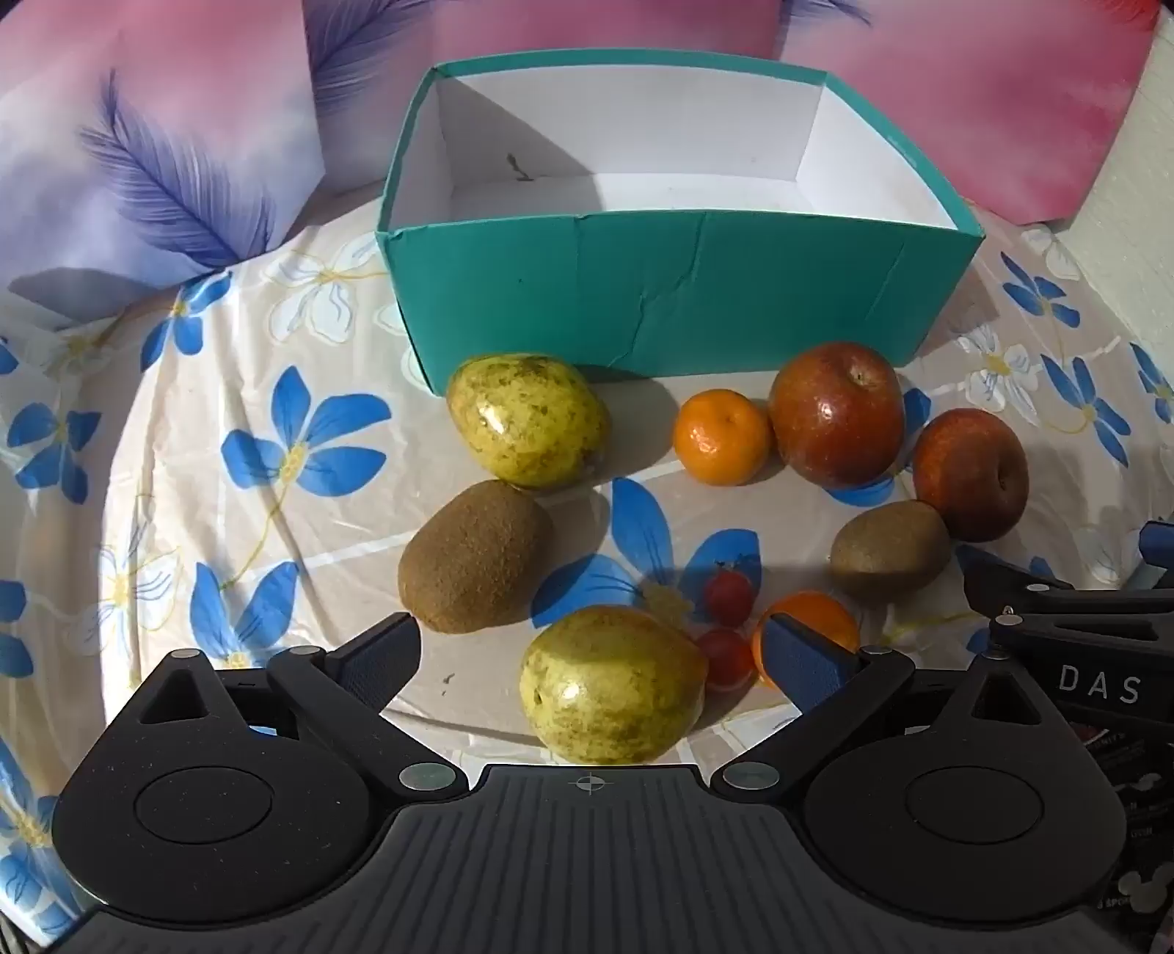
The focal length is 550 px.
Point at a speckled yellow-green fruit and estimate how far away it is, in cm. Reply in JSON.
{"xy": [613, 687], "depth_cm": 16.1}
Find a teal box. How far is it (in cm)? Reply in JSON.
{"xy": [654, 213], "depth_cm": 18.1}
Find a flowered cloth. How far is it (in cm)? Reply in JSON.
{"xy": [226, 465], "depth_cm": 25.6}
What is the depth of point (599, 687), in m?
0.16
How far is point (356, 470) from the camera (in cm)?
25.6
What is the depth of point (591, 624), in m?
0.17
